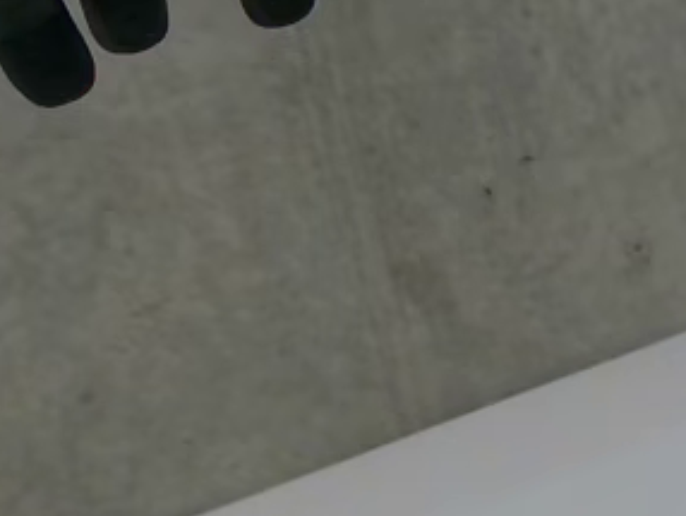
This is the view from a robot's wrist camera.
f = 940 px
For the log: distance between the spot at <380, 188> and point <502, 332> (m)? A rough figure will do.
Answer: Looks like 0.14 m.
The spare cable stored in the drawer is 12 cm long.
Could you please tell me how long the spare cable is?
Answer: The spare cable is 12 cm long.
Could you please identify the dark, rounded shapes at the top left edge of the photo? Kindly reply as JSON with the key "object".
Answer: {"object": "gripper fingertips"}
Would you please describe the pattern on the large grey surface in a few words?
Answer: Mottled, with faint streaks and dark specks
Tell me the distance between the camera and the spot at <380, 188>. Give it in m. A rough figure will do.
Answer: I'd estimate 0.66 m.
What is the depth value of point <562, 507> (m)? A rough figure will do.
Answer: I'd estimate 0.47 m.
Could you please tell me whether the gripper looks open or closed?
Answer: The gripper looks open, with gaps between its visible fingertips.
I need to know if point <25, 265> is closer than 1.3 m to the camera.
Answer: yes
